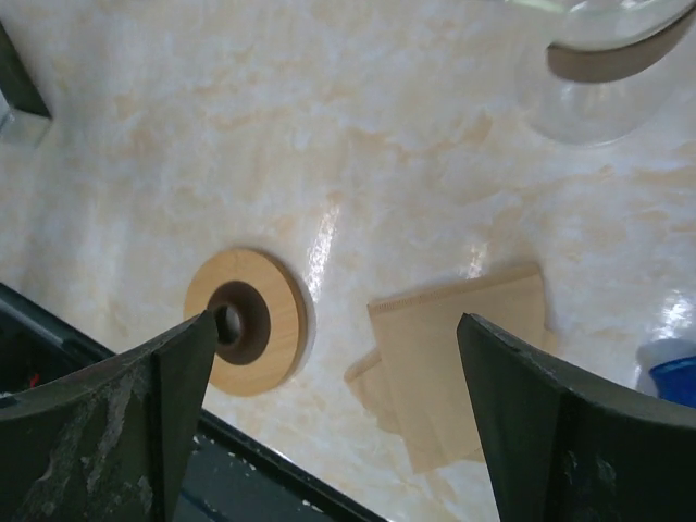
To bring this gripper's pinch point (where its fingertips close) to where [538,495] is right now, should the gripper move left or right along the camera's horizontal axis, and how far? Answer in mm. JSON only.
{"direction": "right", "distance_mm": 44}

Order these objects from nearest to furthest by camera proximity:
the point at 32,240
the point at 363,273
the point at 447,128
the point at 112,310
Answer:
the point at 447,128 → the point at 363,273 → the point at 112,310 → the point at 32,240

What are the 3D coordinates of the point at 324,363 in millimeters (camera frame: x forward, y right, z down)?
(323, -18, 75)

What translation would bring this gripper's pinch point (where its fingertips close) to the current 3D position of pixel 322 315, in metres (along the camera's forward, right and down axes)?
(0.175, -0.016, 0.019)

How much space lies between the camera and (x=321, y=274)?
32.4cm

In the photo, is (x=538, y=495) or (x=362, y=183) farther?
(x=362, y=183)

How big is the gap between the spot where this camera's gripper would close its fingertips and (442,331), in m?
0.149

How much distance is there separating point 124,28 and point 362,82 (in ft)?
0.918

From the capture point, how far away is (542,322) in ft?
0.824

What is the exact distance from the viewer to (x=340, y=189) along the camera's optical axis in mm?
317

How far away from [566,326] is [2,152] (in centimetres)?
64.2

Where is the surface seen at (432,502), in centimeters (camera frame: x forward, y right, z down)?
(28.7, 5.7, 16.2)

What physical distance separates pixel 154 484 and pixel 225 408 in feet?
0.926

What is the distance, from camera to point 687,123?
8.88 inches

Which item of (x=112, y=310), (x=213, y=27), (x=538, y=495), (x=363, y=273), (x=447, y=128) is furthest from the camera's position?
(x=112, y=310)

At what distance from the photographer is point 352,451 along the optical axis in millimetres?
313

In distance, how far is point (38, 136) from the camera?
48.0 cm

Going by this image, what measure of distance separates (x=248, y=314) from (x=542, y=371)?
0.267 m

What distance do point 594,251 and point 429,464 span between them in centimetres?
17.1

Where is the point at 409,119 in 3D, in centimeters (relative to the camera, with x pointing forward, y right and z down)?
(29.3, 4.2, -10.0)

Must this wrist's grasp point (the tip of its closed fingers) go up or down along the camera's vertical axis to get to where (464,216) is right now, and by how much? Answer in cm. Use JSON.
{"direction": "up", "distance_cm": 5.1}

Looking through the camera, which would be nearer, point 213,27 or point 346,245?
point 346,245

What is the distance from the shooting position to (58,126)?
18.54 inches

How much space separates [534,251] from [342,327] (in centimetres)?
14.2

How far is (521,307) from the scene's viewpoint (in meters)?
0.257

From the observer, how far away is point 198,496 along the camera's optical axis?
37.5cm

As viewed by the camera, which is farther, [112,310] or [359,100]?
[112,310]
